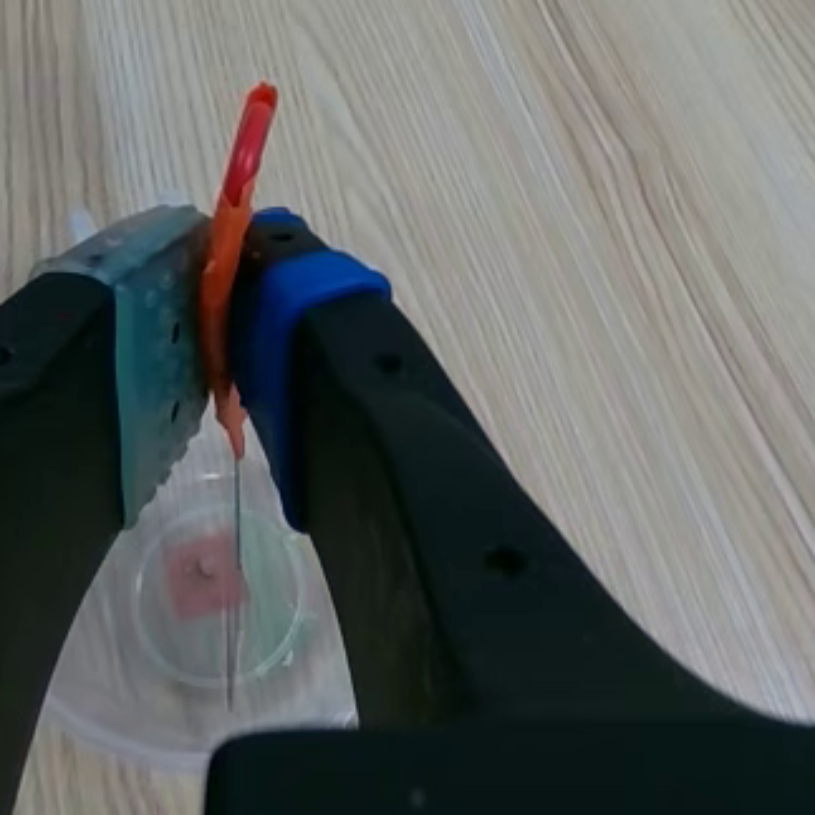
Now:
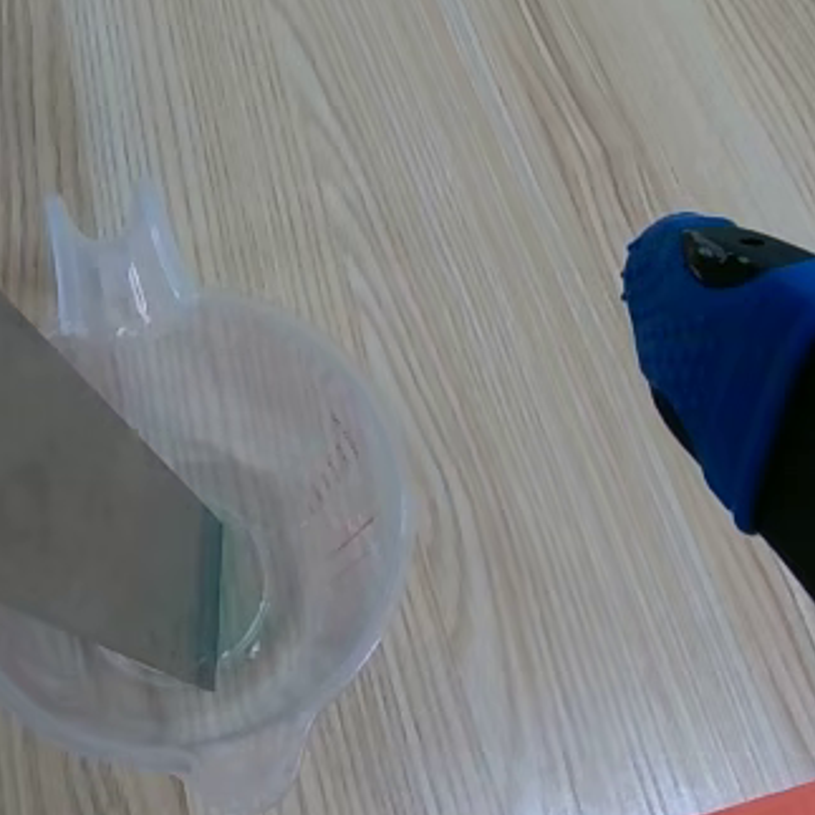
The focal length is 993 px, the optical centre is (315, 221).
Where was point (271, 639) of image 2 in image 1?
[305, 649]
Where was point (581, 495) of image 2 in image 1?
[615, 502]
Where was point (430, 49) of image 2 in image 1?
[452, 57]
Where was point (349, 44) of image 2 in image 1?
[371, 55]
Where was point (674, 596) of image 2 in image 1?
[713, 603]
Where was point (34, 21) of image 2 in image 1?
[59, 41]
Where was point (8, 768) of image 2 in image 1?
[48, 783]
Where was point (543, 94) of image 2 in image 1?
[567, 100]
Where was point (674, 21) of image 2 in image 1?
[698, 22]
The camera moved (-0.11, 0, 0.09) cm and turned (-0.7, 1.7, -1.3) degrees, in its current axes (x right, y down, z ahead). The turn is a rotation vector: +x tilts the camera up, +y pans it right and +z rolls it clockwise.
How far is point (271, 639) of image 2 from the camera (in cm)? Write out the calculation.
Match in image 1: (305, 649)
Lens distortion: small
Without the rotation = (305, 649) rotated by (0.7, -1.7, 1.3) degrees = (266, 634)
Parallax in x = 266 - 271 = -5 px, too small to triangulate
Estimated depth ≈ 26.0 cm
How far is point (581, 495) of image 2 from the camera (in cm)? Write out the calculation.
Match in image 1: (615, 502)
Lens distortion: small
Without the rotation = (615, 502) rotated by (0.7, -1.7, 1.3) degrees = (576, 493)
Parallax in x = 576 - 581 = -5 px, too small to triangulate
Estimated depth ≈ 28.7 cm
